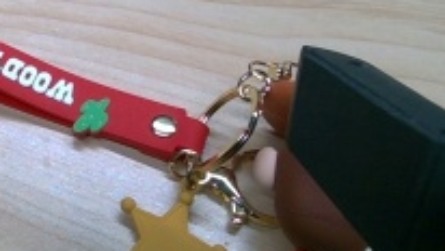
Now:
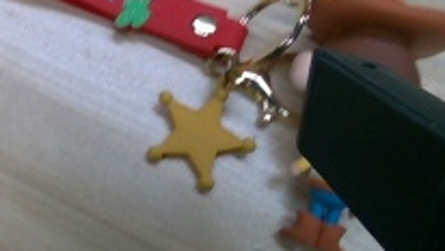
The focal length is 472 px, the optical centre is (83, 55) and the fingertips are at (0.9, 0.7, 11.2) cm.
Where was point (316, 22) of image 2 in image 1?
[272, 116]
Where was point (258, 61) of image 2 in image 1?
[219, 159]
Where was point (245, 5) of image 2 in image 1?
[204, 103]
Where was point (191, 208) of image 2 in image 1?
out of view
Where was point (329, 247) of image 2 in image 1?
out of view
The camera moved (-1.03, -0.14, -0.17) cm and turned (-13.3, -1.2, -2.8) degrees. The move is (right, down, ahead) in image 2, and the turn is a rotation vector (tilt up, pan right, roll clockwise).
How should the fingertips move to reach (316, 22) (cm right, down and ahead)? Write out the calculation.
Same point in image 1: (272, 116)
Lens distortion: small
Corrected for the turn = (272, 116) rotated by (13.3, 1.2, 2.8) degrees = (282, 15)
Parallax in x = 282 − 316 = -34 px
Pixels from centre = 282 − 83 = 199 px
Depth = (focal length × move right − pixels from centre × move ahead) / parallax = (472 × (-1.03) − 199 × (-0.17)) / (-34) = (-486.16 − (-33.83)) / (-34) = -452.33 / (-34) = 13.3 cm
Right of the camera = (x − centre x) × depth / focal length = (316 − 83) × 13.3 / 472 = 6.6 cm
Down from the camera = (y − centre y) × depth / focal length = (22 − 55) × 13.3 / 472 = -0.9 cm
From the fingertips = (right, down, depth) − fingertips = (6.6, -0.9, 13.3) − (0.9, 0.7, 11.2) = (5.7, -1.6, 2.1) cm
Would the fingertips close on that exact spot? no
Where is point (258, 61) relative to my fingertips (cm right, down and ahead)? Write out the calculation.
Same point in image 1: (219, 159)
Lens distortion: small
Corrected for the turn = (219, 159) rotated by (13.3, 1.2, 2.8) degrees = (224, 55)
Parallax in x = 224 − 258 = -34 px
Pixels from centre = 224 − 83 = 141 px
Depth = (focal length × move right − pixels from centre × move ahead) / parallax = (472 × (-1.03) − 141 × (-0.17)) / (-34) = (-486.16 − (-23.97)) / (-34) = -462.19 / (-34) = 13.6 cm
Right of the camera = (x − centre x) × depth / focal length = (258 − 83) × 13.6 / 472 = 5.0 cm
Down from the camera = (y − centre y) × depth / focal length = (61 − 55) × 13.6 / 472 = 0.2 cm
From the fingertips = (right, down, depth) − fingertips = (5.0, 0.2, 13.6) − (0.9, 0.7, 11.2) = (4.1, -0.5, 2.4) cm
Would the fingertips close on that exact spot? no
